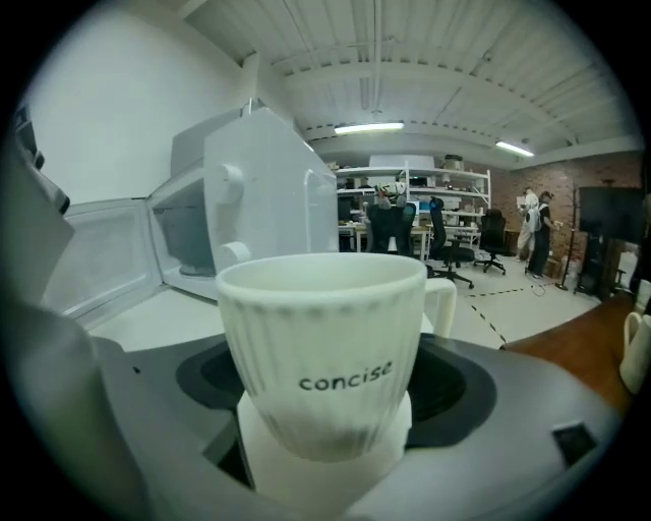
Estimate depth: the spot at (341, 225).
2746 mm
